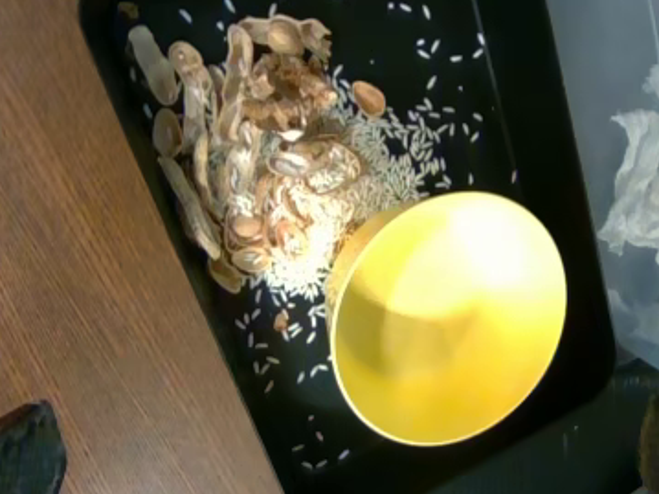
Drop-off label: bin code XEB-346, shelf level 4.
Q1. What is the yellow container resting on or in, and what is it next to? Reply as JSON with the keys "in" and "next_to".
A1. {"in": "black tray", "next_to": "pile of peanut shells and rice grains"}

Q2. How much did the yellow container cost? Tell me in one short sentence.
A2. I can't tell its price from what I see.

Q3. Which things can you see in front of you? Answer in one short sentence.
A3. I can see a yellow cup-like container, peanut shells, rice-like grains, a black tray, a brown wood-grain surface and some crumpled white material.

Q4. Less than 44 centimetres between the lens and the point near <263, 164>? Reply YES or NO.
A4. YES.

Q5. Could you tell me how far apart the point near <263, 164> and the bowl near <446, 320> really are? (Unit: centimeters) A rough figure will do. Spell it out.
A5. Thirteen centimetres.

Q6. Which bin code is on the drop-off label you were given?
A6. XEB-346

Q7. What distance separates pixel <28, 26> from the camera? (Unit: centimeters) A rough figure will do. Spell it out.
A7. Twenty-four centimetres.

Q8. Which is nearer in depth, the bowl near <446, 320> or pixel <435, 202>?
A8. Pixel <435, 202>.

